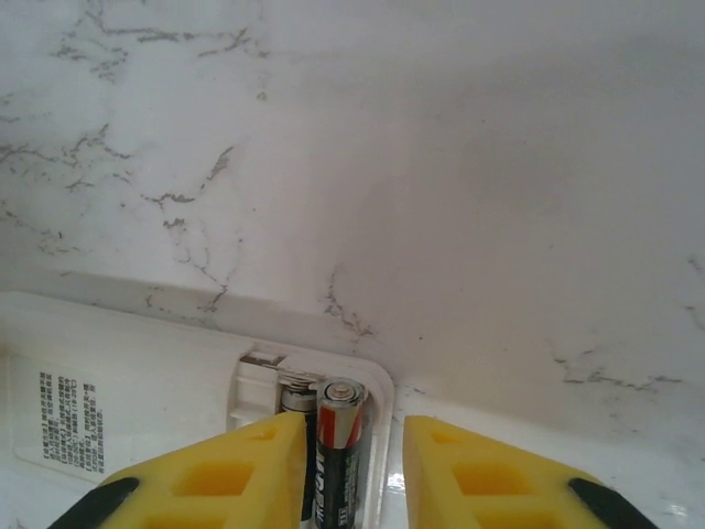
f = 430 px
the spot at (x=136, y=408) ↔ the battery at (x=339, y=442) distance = 55 mm.
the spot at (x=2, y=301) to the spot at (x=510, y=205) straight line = 143 mm.
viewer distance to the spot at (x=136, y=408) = 109 mm.
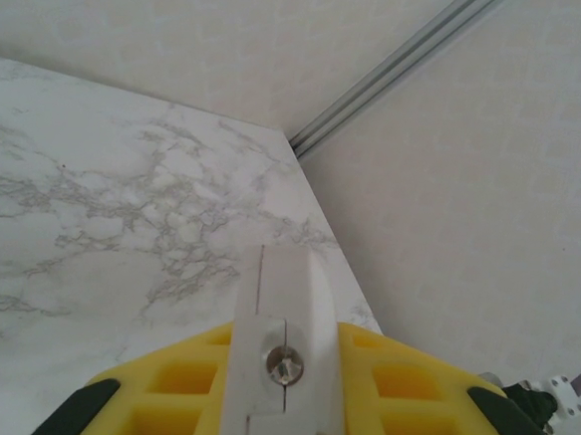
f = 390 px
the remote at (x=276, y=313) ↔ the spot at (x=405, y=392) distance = 26 mm.
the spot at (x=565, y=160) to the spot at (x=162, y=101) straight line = 541 mm.
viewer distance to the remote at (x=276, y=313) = 61 mm.
